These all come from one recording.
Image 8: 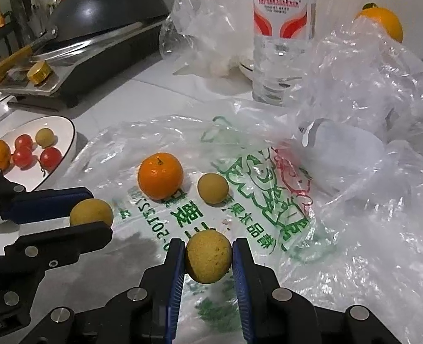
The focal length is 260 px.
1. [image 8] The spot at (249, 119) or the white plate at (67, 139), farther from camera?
white plate at (67, 139)
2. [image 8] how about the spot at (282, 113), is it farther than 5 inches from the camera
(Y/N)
Y
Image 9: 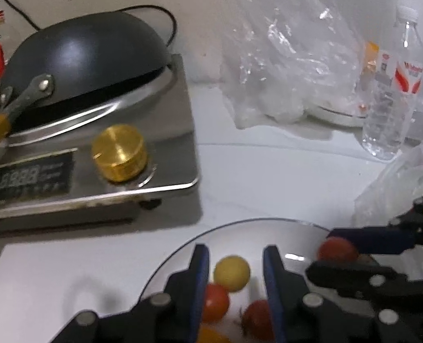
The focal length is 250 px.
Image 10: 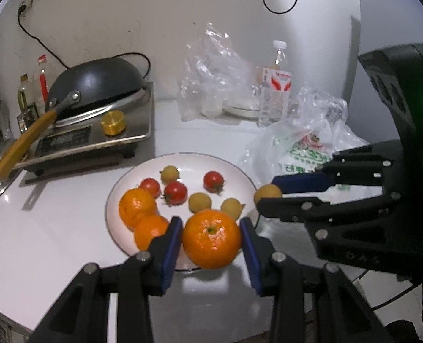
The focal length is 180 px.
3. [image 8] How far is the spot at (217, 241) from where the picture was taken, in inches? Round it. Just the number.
4
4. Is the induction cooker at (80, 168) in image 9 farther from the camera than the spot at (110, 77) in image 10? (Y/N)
N
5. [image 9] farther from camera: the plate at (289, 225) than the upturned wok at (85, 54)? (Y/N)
N
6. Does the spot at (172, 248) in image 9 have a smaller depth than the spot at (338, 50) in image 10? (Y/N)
Y
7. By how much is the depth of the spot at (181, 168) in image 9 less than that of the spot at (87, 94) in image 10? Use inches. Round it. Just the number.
4
